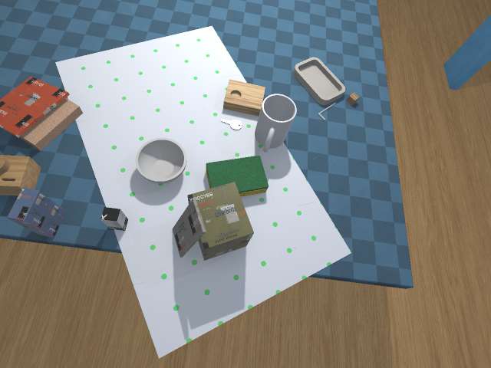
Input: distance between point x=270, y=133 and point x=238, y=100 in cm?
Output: 14
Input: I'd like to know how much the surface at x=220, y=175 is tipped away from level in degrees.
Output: 0
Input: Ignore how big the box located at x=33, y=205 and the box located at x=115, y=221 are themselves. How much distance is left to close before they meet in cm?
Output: 8
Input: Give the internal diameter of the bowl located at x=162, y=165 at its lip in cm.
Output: 8
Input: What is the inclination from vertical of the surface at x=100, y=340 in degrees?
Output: 90
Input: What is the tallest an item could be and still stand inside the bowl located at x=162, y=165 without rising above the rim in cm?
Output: 3
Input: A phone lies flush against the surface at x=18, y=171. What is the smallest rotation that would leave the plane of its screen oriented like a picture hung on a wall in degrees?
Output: 90
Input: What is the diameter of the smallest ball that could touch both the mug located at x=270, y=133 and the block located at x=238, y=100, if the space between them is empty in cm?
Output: 2
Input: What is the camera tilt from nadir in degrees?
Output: 25
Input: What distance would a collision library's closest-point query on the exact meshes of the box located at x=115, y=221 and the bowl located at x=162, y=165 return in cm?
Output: 7
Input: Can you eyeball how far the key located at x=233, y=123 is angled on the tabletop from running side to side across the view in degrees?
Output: 19
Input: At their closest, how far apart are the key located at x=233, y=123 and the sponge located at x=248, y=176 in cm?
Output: 8
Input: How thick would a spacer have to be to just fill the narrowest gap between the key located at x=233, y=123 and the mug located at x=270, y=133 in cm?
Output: 3
